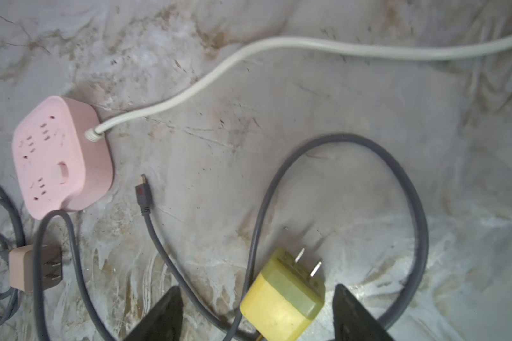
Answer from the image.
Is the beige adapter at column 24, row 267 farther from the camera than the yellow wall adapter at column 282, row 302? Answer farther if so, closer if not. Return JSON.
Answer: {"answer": "farther"}
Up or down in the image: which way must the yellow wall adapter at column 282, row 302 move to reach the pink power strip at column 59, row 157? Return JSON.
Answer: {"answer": "up"}
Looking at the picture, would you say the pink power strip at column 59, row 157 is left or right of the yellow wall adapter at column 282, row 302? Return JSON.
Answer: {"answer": "left"}
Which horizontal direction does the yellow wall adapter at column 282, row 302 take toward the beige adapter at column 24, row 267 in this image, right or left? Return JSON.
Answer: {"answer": "left"}
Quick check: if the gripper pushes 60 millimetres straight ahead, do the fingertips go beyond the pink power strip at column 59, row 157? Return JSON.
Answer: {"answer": false}
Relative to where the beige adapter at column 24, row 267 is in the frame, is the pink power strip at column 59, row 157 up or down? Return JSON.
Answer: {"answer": "up"}
